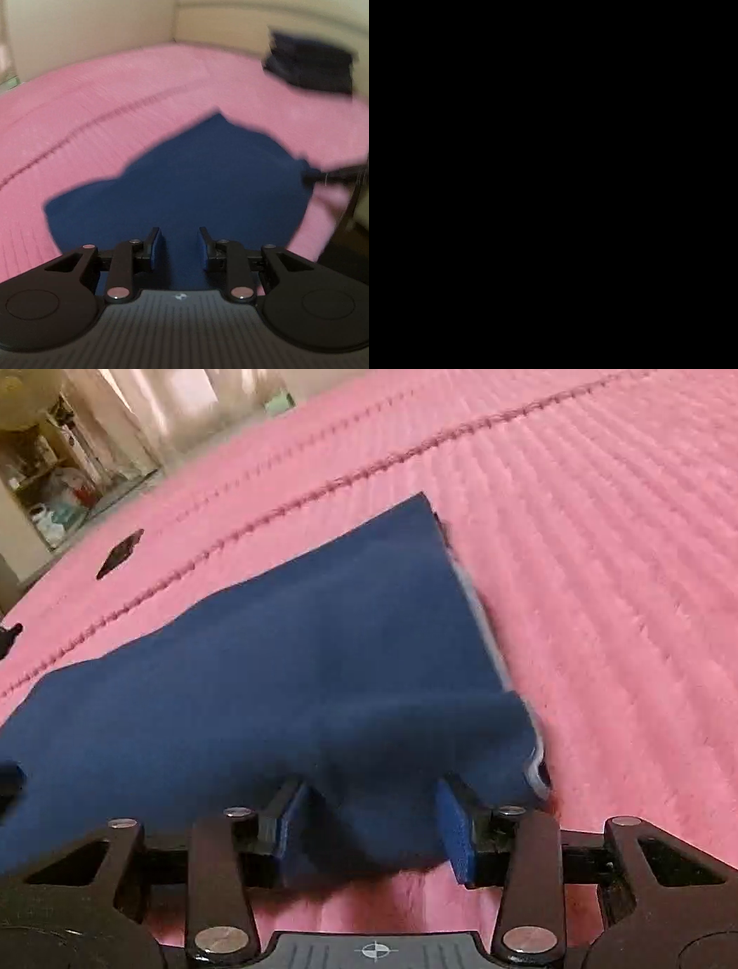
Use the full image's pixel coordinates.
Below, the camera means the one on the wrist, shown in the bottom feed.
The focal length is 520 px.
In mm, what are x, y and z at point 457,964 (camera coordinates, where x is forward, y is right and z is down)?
(53, 10, 34)

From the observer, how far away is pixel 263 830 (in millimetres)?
100

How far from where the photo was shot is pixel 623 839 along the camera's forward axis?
0.079 meters

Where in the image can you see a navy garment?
[264,669]

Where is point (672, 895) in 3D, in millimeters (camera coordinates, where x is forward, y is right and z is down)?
(59, 42, 32)

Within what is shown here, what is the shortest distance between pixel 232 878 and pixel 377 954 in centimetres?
2.7

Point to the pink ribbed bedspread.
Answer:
(692,569)

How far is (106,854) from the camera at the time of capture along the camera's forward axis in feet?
0.245

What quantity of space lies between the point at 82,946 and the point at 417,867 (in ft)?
0.322

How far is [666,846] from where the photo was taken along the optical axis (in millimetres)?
75

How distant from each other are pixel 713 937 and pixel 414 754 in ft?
0.320

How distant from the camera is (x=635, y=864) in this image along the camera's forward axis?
70 mm

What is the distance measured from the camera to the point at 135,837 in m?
0.082

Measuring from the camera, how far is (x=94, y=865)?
2.97 inches

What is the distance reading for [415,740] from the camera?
14.1cm
